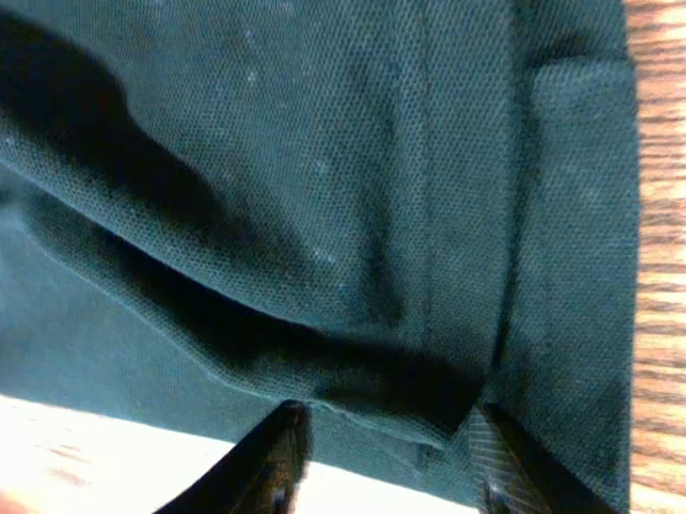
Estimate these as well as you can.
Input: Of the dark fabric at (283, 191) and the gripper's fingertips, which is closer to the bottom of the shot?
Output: The gripper's fingertips are nearer the bottom of the shot than the dark fabric at (283, 191).
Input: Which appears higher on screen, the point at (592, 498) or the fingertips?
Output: The fingertips are higher in the picture.
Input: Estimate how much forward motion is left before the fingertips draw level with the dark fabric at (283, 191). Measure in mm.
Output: 25 mm or so.
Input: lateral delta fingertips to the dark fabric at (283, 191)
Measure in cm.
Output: Maybe 2.3 cm left.
